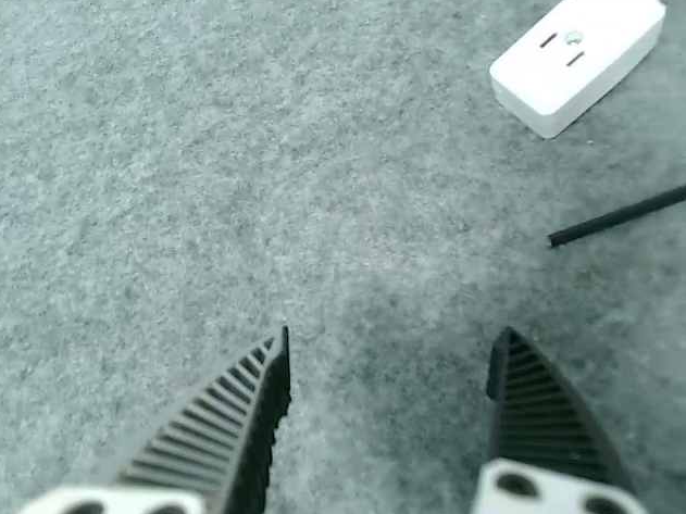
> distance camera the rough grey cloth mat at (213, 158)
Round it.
around 0.18 metres
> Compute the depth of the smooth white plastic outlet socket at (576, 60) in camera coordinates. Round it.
around 0.14 metres
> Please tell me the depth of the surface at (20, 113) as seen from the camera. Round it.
around 0.21 metres
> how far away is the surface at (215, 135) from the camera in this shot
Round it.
around 0.18 metres
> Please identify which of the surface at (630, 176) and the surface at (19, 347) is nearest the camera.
the surface at (630, 176)
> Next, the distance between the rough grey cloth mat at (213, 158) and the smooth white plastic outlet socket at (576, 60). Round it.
around 0.12 metres
